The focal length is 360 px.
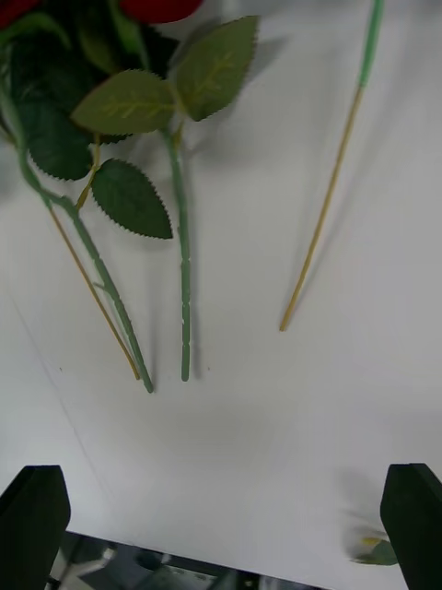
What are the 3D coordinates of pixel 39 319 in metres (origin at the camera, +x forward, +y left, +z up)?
(0.332, 0.163, -0.021)

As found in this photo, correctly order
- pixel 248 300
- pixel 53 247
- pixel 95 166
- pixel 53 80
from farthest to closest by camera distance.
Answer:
pixel 53 247 → pixel 248 300 → pixel 95 166 → pixel 53 80

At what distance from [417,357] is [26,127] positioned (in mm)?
264

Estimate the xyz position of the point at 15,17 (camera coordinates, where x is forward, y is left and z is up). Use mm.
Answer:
(159, 89, 124)

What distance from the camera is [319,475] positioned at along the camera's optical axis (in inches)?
10.74

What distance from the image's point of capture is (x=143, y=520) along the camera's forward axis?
1.277ft

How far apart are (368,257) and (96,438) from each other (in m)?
0.312

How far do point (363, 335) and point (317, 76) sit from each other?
14.5cm

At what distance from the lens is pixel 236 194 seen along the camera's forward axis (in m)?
0.219

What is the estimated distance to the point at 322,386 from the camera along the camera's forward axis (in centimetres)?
24.4

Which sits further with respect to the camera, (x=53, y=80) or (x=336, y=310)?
(x=336, y=310)

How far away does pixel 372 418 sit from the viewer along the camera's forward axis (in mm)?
238

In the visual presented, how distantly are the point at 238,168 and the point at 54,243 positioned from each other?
6.56 inches

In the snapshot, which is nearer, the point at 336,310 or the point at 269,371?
the point at 336,310

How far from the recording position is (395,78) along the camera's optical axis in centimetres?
16.9

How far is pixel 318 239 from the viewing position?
209mm

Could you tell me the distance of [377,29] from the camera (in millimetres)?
162

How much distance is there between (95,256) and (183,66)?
5.81 inches

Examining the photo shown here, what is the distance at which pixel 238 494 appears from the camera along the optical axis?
315mm

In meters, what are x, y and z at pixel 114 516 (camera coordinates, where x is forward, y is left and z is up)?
(0.410, 0.116, -0.252)

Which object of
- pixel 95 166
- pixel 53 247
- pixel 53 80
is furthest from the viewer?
pixel 53 247

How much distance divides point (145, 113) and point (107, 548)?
2.212 meters
